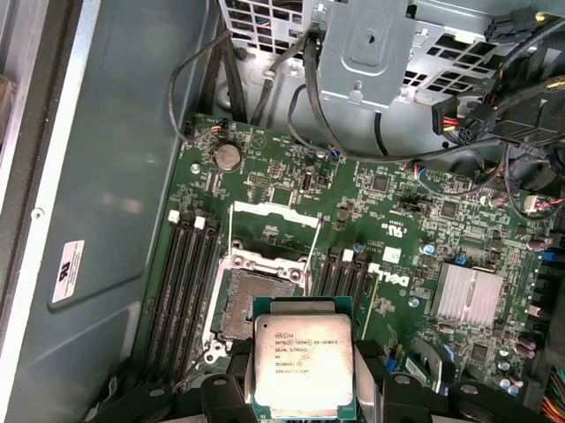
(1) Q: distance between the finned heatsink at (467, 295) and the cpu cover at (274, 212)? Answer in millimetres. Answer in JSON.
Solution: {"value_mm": 163}
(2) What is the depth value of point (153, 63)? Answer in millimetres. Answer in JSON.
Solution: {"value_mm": 209}
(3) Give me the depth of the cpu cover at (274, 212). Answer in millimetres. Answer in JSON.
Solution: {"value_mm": 279}
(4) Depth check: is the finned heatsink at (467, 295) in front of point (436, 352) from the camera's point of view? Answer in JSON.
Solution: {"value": false}
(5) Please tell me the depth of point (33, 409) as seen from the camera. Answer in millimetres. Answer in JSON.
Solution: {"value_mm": 177}
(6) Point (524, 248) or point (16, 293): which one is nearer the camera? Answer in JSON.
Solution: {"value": "point (16, 293)"}
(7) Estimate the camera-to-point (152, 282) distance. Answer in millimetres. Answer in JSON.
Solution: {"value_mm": 281}
